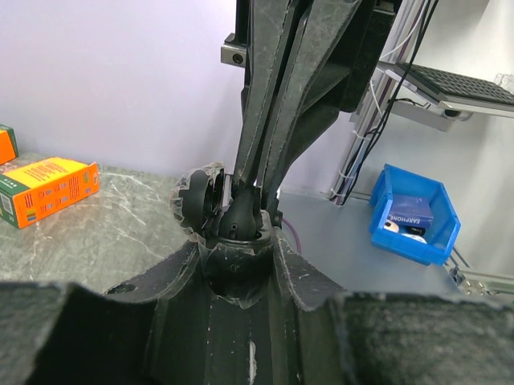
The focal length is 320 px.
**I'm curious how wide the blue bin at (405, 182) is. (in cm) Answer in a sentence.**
Edge to edge, the blue bin at (405, 182) spans 23.2cm.

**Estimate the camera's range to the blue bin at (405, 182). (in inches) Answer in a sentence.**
The distance between the lens and the blue bin at (405, 182) is 32.1in.

